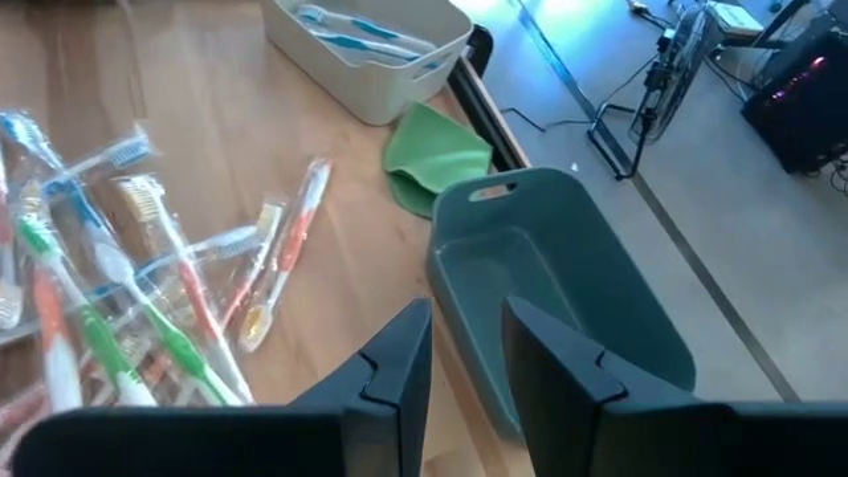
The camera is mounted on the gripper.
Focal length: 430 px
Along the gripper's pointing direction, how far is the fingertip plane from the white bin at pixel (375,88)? 31.9cm
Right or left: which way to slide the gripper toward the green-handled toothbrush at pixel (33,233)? left
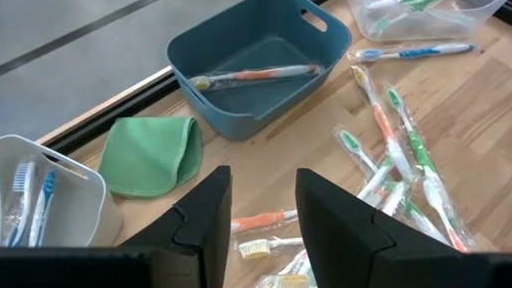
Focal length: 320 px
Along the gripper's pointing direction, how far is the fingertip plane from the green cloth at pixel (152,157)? 24.0cm
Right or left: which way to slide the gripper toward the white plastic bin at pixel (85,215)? left
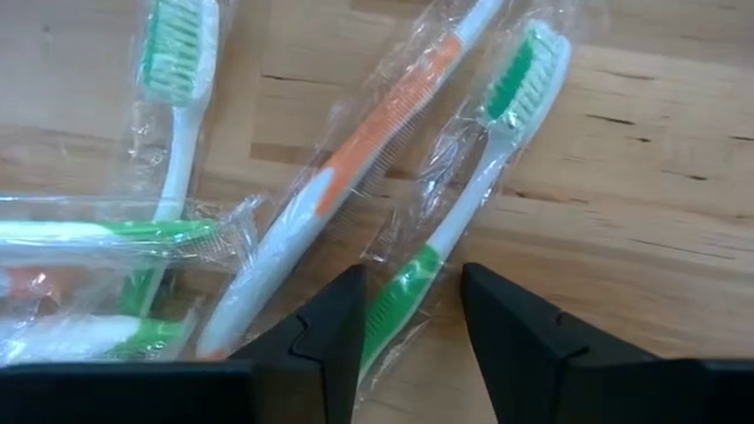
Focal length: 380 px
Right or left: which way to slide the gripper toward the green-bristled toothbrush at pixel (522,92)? right
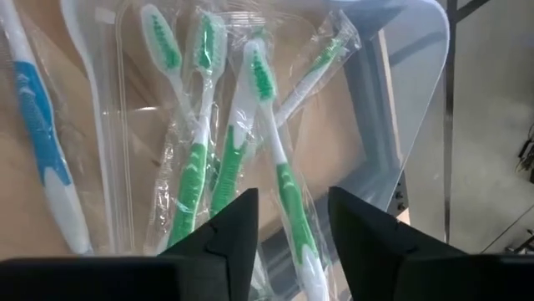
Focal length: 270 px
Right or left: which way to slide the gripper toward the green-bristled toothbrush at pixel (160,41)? left
